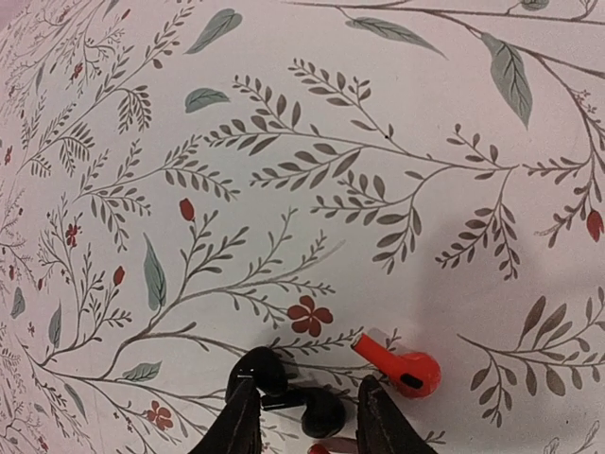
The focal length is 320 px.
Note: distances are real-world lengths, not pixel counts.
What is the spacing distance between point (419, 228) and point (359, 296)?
0.096 ft

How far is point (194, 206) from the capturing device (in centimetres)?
12.3

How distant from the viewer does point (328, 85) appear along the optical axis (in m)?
0.11

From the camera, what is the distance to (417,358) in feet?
0.28

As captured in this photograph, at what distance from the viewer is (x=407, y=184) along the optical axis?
3.98 inches

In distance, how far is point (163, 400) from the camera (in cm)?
12.0

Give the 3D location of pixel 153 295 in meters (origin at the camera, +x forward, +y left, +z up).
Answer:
(0.125, 0.064, -0.030)

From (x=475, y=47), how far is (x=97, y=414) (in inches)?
9.91

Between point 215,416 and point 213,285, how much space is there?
56 millimetres

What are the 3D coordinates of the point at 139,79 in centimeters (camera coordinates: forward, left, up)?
(14.2, 8.6, 7.6)

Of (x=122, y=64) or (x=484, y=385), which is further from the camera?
(x=122, y=64)

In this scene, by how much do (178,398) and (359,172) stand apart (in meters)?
0.12

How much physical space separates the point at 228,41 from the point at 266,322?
0.12 m

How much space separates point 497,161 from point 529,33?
61mm

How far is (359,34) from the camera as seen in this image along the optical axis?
110 millimetres

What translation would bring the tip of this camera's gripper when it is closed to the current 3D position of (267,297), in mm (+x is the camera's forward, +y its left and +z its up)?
(17, 14, 27)

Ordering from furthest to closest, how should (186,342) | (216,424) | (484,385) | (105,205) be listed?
(105,205), (186,342), (484,385), (216,424)

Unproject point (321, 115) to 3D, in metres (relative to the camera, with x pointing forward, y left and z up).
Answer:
(0.111, -0.006, 0.039)

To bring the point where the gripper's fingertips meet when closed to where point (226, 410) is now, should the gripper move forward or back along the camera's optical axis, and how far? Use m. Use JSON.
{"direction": "back", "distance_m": 0.021}

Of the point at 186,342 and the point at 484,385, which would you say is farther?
the point at 186,342

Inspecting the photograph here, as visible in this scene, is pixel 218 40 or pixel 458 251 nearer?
pixel 458 251

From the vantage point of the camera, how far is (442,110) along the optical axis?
0.326 ft

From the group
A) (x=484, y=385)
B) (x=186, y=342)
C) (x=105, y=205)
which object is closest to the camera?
(x=484, y=385)

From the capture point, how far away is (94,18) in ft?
0.55

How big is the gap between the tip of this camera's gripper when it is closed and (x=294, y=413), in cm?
2.0

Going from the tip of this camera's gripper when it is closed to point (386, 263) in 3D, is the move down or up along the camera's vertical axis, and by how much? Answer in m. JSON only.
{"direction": "up", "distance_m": 0.040}

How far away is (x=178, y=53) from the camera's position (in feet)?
0.45
